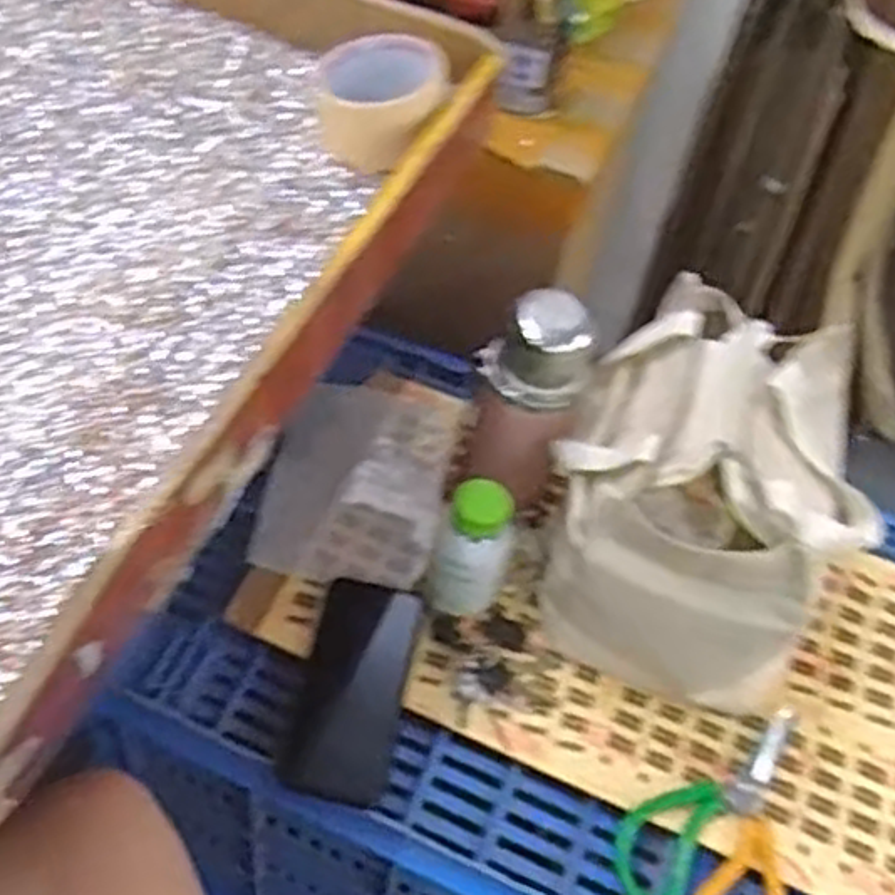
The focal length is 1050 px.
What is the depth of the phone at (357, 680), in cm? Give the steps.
Opposite edges: (380, 586), (323, 799)
Actual span across the view: about 17.0 cm
Apparent span = sqrt((380 - 323)^2 + (799 - 586)^2) = 220 px
Distance = focal length * actual span / apparent span = 1050 * 17.0 / 220 = 81.1 cm
